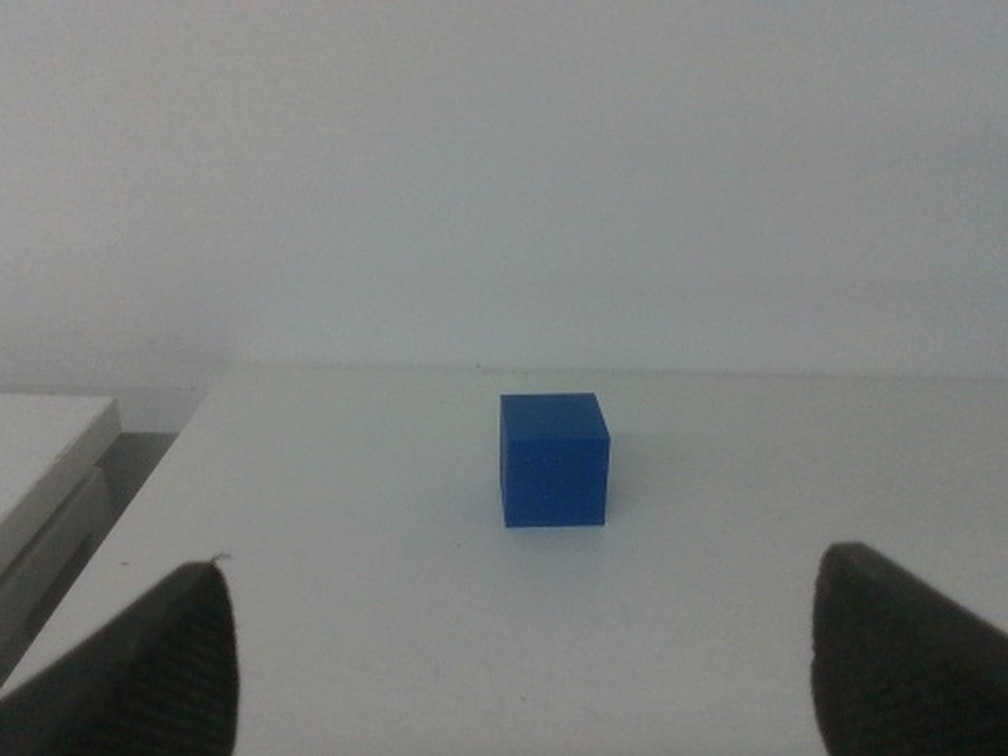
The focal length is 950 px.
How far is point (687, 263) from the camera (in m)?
0.604
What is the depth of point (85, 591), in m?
0.421
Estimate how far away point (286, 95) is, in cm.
56.4
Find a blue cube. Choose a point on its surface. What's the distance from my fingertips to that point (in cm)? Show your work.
Where the fingertips would meet: pixel (524, 626), depth ≈ 11.9 cm
Blue cube: pixel (557, 437), depth ≈ 44.1 cm
Forward = object depth − fingertip depth = 44.1 − 11.9 = 32.2 cm
Right of the fingertips ≈ 2.6 cm
Down from the fingertips ≈ -0.3 cm
Total distance = √(forward² + right² + down²) = √(32.2² + 2.6² + (-0.3)²) = 32.3 cm
